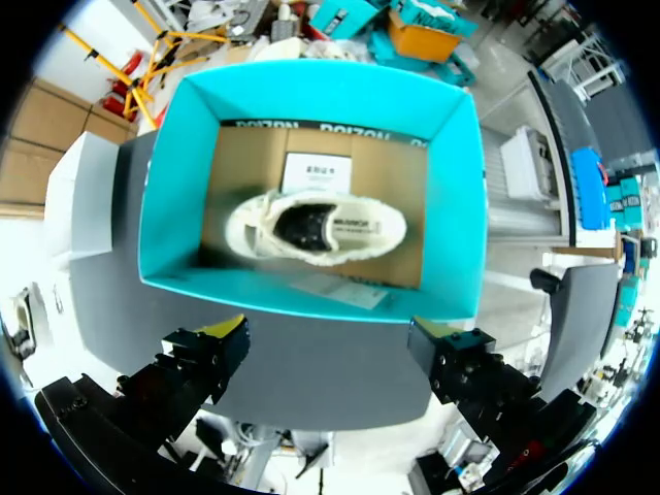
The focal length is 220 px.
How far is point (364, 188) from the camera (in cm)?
33.9
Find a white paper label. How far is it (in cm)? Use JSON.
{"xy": [307, 170], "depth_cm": 34.0}
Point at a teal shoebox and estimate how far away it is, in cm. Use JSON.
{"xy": [352, 97], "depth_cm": 25.1}
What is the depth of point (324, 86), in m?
0.23
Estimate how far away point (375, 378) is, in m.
0.35
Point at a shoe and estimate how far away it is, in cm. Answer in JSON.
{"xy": [317, 227], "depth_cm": 26.0}
